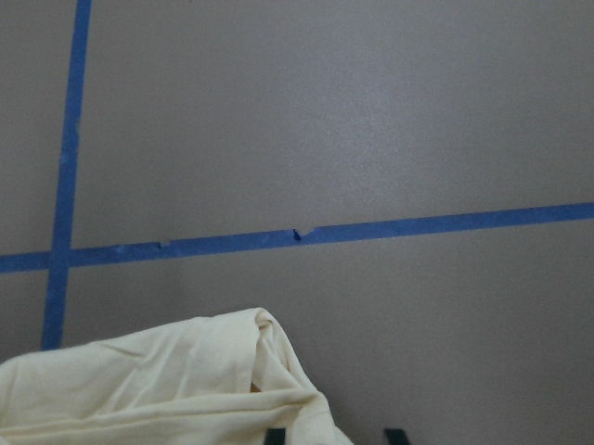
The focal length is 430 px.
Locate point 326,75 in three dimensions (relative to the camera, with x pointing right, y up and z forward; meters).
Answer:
(0.019, 0.096, 0.284)

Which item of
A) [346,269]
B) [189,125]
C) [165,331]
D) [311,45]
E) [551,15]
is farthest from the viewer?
[551,15]

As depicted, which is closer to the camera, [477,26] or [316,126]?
[316,126]

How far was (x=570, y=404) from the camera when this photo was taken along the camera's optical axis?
21.0 cm

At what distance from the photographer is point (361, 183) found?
9.96 inches

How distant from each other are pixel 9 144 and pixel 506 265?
29.5cm

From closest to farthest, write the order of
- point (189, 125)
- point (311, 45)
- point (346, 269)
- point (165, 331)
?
point (165, 331)
point (346, 269)
point (189, 125)
point (311, 45)

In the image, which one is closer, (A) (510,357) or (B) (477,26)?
(A) (510,357)

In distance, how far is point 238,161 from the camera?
0.255 meters

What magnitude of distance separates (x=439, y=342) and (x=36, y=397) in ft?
0.623

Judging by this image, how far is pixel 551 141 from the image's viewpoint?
0.271 metres

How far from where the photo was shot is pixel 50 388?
0.617 feet

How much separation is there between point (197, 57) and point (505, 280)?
0.771 feet

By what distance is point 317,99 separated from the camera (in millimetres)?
276

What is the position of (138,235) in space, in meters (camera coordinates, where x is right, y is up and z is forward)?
(-0.087, -0.008, 0.234)

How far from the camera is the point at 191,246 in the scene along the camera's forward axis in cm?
23.3

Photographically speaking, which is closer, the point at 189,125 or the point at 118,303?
the point at 118,303

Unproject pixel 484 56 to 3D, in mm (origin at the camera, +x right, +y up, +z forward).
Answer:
(129, 114, 297)

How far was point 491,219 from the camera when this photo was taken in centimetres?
24.7

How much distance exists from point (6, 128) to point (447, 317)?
0.278m

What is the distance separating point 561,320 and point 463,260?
0.058 metres

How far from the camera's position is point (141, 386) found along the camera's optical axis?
0.195 m

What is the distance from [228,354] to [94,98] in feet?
0.598
